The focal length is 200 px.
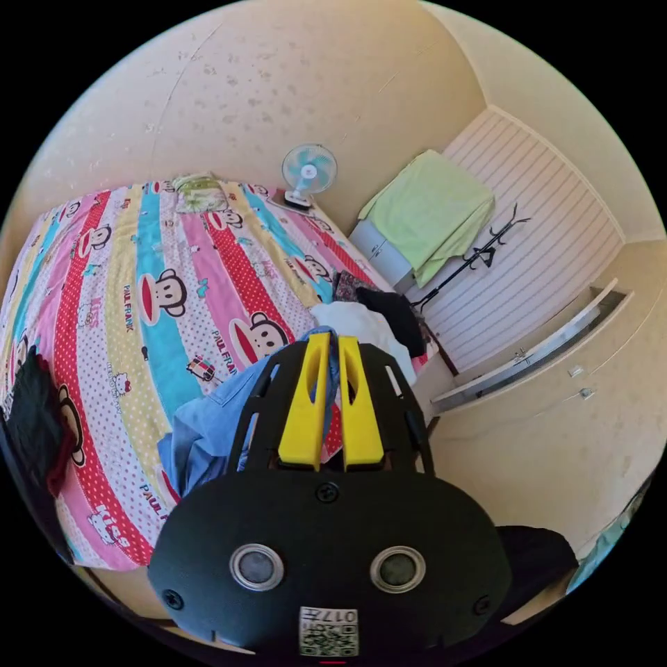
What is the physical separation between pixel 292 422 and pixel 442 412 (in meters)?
2.08

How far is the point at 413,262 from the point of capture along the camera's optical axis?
1779mm

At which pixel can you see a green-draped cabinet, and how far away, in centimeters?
[431,208], 152.0 centimeters

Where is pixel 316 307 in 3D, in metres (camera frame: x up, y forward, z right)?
(0.104, 0.608, -0.062)

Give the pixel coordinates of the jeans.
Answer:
(201,431)

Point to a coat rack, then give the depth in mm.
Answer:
(475, 256), 1585 mm

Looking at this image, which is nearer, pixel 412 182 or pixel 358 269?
pixel 358 269

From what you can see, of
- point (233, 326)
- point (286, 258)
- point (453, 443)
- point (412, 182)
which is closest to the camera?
point (233, 326)

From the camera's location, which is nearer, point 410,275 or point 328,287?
point 328,287

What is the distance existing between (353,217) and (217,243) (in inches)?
67.32

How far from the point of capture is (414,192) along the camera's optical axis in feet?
5.08

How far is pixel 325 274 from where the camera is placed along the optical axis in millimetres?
922

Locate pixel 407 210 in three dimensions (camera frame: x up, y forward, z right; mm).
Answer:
(1299, 1645, 715)

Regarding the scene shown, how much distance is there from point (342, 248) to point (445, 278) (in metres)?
1.44

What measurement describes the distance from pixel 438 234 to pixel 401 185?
660 mm

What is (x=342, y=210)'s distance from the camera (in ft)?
5.80

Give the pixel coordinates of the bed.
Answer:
[139,277]

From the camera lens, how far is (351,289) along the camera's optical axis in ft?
3.00

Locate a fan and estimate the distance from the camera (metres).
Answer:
[308, 170], 0.988 metres

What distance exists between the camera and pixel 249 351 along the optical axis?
1.766ft

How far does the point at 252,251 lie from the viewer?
75.2 centimetres

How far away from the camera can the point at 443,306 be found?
216.7 cm
